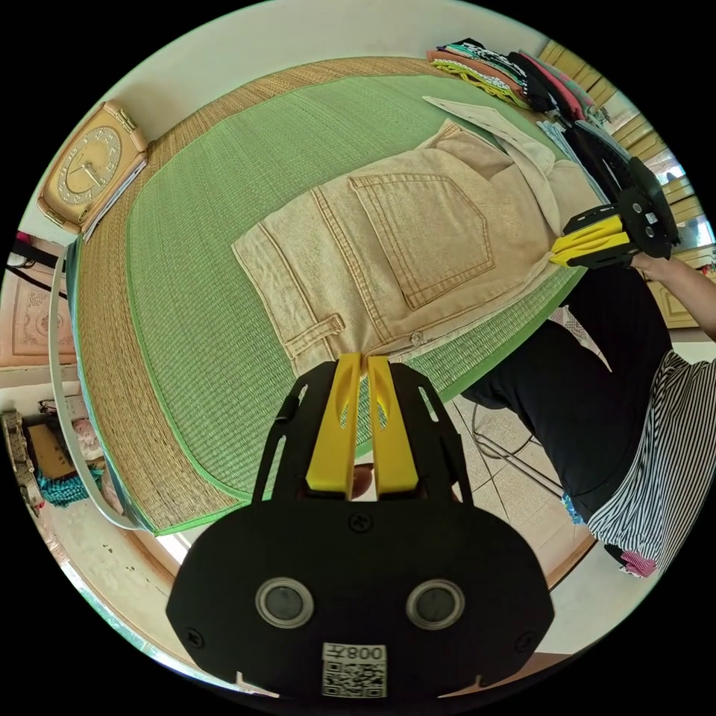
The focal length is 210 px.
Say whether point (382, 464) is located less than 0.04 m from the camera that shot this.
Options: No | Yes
No
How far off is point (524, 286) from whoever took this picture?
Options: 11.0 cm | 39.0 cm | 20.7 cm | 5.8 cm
20.7 cm
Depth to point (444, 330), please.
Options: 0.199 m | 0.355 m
0.199 m
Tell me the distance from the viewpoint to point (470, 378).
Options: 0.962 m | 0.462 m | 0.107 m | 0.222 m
0.222 m
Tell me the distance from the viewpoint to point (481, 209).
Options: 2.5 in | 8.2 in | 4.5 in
8.2 in
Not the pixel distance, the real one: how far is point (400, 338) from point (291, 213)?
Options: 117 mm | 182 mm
182 mm
